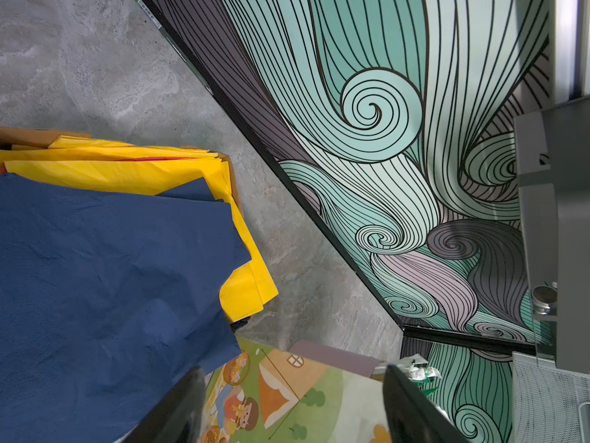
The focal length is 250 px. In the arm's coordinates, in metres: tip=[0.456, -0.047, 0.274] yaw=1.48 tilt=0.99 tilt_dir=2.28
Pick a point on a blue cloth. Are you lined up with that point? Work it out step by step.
Blue cloth: pixel (111, 268)
Where the gripper would land if lowered straight down: (132, 322)
Error right in the image ≈ -0.018 m
Error up in the image ≈ 0.045 m
Image right, in the arm's axes = (cos(yaw), sin(yaw)) = (cos(1.48), sin(1.48)) = (0.091, 0.996)
Image up, in the arm's axes = (-sin(yaw), cos(yaw)) = (-0.996, 0.091)
Move = error right * image right + error up * image up = -0.018 * (0.091, 0.996) + 0.045 * (-0.996, 0.091) = (-0.046, -0.014) m
Target = tip + move = (0.456, -0.047) + (-0.046, -0.014) = (0.410, -0.061) m
Length of the move = sqrt((-0.046)^2 + (-0.014)^2) = 0.048 m
Lined up (within 0.02 m)? 0.048 >= 0.02, so no
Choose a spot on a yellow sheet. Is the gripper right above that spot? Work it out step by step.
Yellow sheet: pixel (248, 289)
Where the gripper would land if lowered straight down: (132, 322)
Error right in the image ≈ 0.132 m
Error up in the image ≈ 0.023 m
Image right, in the arm's axes = (cos(yaw), sin(yaw)) = (cos(1.48), sin(1.48)) = (0.091, 0.996)
Image up, in the arm's axes = (-sin(yaw), cos(yaw)) = (-0.996, 0.091)
Move = error right * image right + error up * image up = 0.132 * (0.091, 0.996) + 0.023 * (-0.996, 0.091) = (-0.011, 0.134) m
Target = tip + move = (0.456, -0.047) + (-0.011, 0.134) = (0.445, 0.087) m
Length of the move = sqrt((-0.011)^2 + 0.134^2) = 0.134 m
Lined up (within 0.02 m)? 0.134 >= 0.02, so no
